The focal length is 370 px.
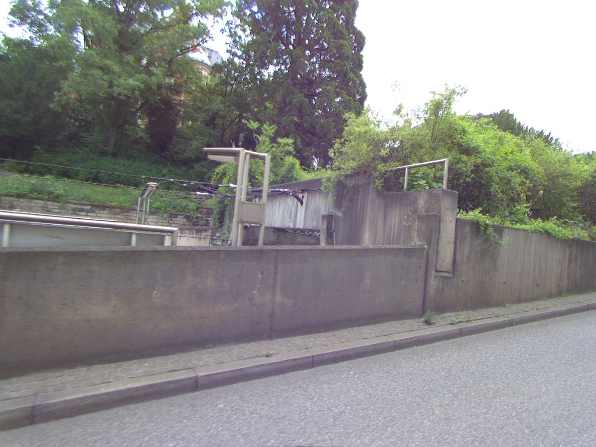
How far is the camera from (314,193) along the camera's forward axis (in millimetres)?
8940

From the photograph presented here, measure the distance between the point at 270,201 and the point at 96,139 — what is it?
22.8 m

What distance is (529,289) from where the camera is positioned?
688 centimetres

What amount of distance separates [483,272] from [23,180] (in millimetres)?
22291

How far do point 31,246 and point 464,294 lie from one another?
5.83 meters

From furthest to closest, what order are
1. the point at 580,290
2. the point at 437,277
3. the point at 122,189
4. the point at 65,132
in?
the point at 65,132 > the point at 122,189 > the point at 580,290 > the point at 437,277

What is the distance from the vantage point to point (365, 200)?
715cm

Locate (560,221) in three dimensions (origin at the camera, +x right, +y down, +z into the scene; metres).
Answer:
(6.42, -0.04, 8.82)

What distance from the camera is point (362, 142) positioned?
7102 millimetres

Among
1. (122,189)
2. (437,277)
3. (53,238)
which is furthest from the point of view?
(122,189)

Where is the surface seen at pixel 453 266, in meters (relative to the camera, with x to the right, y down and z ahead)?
(2.51, 0.66, 5.83)

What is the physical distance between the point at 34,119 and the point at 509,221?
91.1ft

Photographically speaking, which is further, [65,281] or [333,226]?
[333,226]

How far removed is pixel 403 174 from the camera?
660cm

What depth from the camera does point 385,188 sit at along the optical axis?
708 centimetres

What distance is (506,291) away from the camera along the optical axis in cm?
655

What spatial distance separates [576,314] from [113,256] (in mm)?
7326

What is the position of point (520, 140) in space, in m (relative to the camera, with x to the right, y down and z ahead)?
(6.26, -2.23, 10.16)

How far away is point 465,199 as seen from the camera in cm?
910

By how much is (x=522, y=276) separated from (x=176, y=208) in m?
19.9

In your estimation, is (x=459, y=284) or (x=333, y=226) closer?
(x=459, y=284)

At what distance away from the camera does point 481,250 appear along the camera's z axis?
6.16 meters

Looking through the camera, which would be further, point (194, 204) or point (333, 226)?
point (194, 204)
